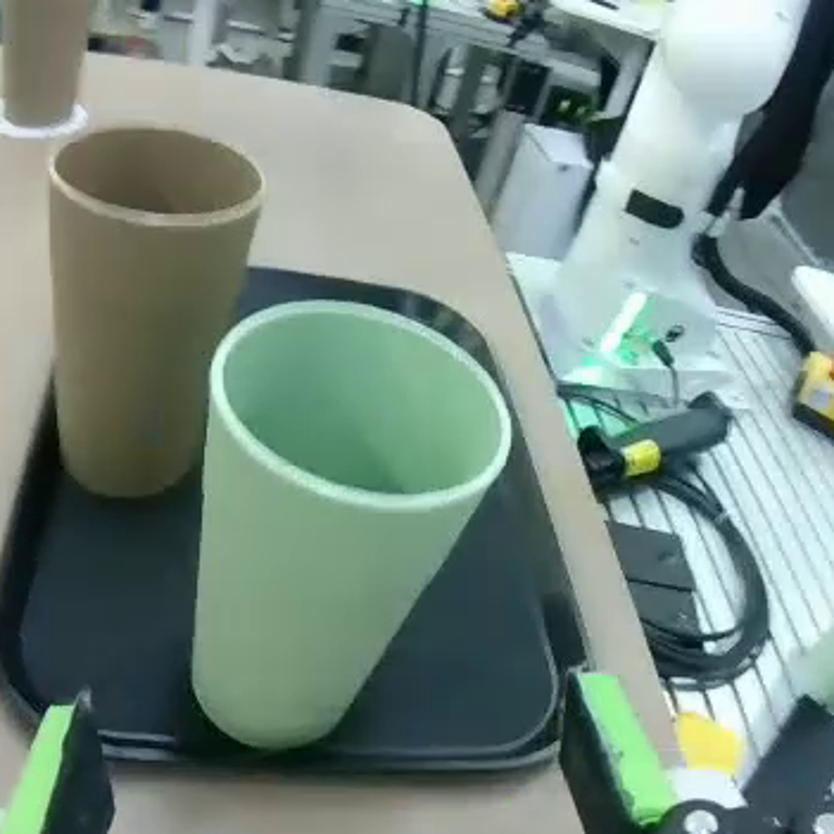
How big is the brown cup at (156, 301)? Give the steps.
True span ≈ 16.5 cm
Edges: (156, 127), (156, 493)
Span in the image = 493 - 127 = 366 px
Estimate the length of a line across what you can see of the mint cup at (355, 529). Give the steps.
True span ≈ 7.2 cm
Edges: (204, 518), (459, 537)
Span in the image = √((459 - 204)² + (537 - 518)²) = 256 px
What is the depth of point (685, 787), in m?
0.11
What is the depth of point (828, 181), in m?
2.87
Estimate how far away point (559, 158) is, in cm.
189.6
